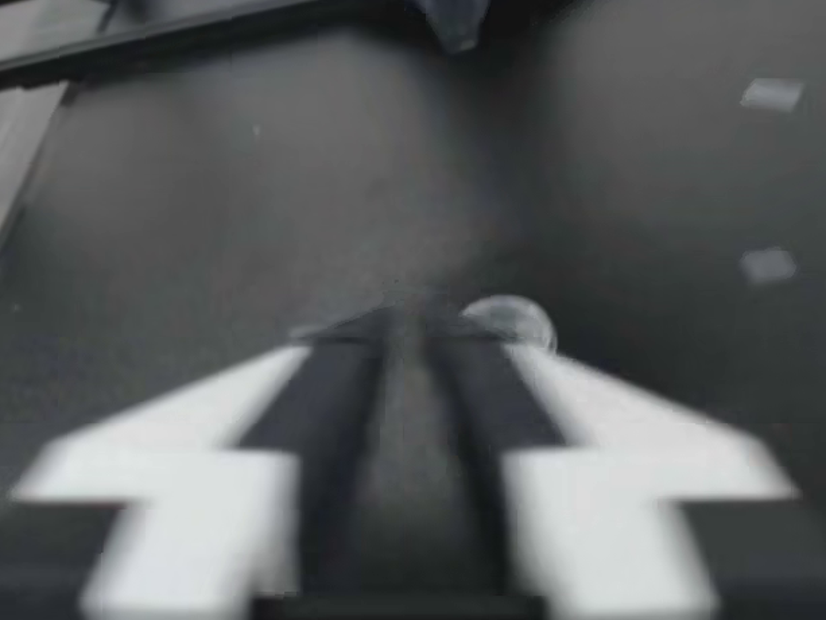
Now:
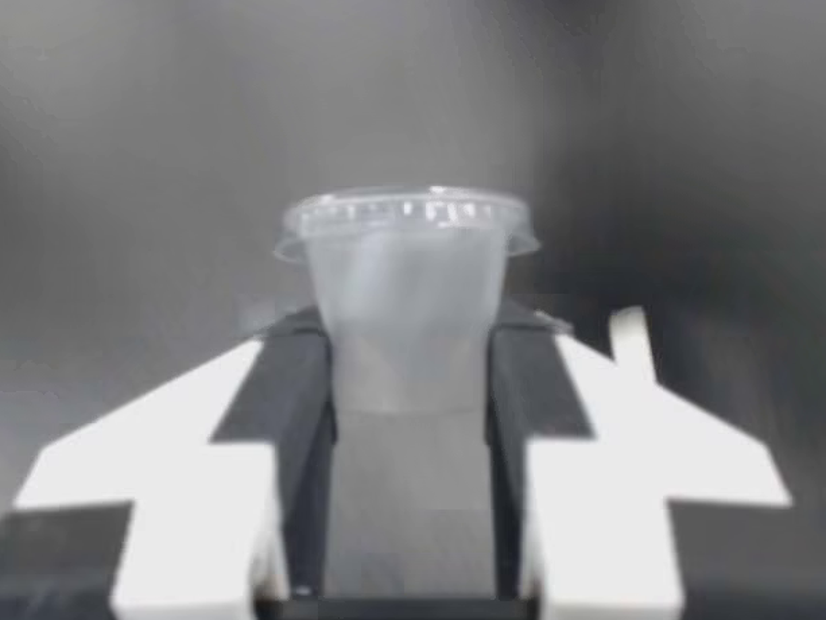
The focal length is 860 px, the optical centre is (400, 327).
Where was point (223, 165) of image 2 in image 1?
[267, 247]
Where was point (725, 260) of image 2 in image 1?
[581, 293]
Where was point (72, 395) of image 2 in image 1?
[177, 389]
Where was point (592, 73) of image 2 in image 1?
[504, 188]
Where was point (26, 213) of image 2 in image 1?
[129, 281]
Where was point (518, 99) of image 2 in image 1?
[459, 204]
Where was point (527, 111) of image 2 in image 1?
[465, 211]
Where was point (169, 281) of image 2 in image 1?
[236, 319]
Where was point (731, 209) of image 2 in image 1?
[585, 265]
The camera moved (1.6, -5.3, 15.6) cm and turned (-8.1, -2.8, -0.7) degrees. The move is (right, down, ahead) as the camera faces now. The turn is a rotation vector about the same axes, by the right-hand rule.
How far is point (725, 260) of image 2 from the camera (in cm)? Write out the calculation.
In image 1: (581, 293)
Lens distortion: small
Without the rotation = (581, 293) rotated by (8.1, 2.8, 0.7) degrees = (630, 171)
Shift in x = 630 - 725 = -95 px
Pixels from centre = 630 - 400 = 230 px
Depth = (focal length * move right - pixels from centre * move ahead) / shift = (860 * 1.6 - 230 * 15.6) / (-95) = (1376 - 3588) / (-95) = -2212 / (-95) = 23.3 cm
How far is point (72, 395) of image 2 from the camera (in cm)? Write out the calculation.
In image 1: (177, 389)
Lens distortion: small
Without the rotation = (177, 389) rotated by (8.1, 2.8, 0.7) degrees = (221, 265)
Shift in x = 221 - 72 = 149 px
Pixels from centre = 221 - 400 = -179 px
Depth = (focal length * move right - pixels from centre * move ahead) / shift = (860 * 1.6 - (-179) * 15.6) / 149 = (1376 - (-2792.4)) / 149 = 4168.4 / 149 = 28.0 cm
